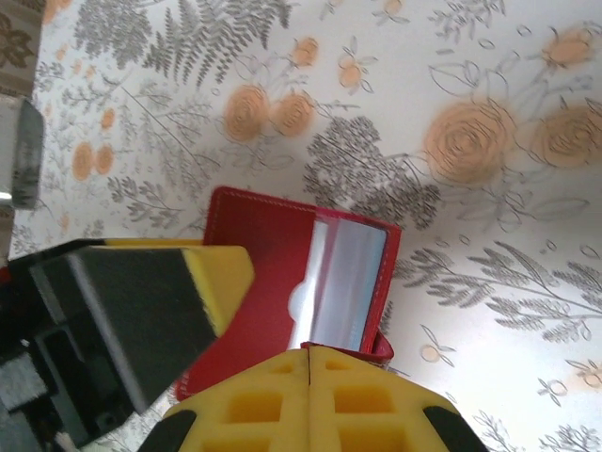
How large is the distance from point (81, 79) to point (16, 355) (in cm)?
36.5

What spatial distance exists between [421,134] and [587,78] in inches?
2.75

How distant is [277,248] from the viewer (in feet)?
0.611

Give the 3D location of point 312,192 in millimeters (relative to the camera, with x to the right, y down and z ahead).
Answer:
(5, -20, 220)

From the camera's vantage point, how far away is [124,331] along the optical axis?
0.391ft

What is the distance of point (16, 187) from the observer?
138mm

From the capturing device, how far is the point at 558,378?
151mm

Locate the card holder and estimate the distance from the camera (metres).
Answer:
[273,255], 0.186 metres

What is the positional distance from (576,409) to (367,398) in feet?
0.427

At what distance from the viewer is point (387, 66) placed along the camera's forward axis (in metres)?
0.200

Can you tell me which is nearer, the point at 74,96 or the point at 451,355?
the point at 451,355

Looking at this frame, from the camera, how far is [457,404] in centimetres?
17.1

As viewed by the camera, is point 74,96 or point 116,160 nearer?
point 116,160

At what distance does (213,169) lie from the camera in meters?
0.267

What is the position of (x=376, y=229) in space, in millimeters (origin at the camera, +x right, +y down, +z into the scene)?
(34, 2, 173)

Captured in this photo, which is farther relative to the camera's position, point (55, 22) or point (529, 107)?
point (55, 22)

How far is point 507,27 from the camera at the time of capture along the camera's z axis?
0.169 metres

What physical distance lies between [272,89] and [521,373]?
0.688 ft
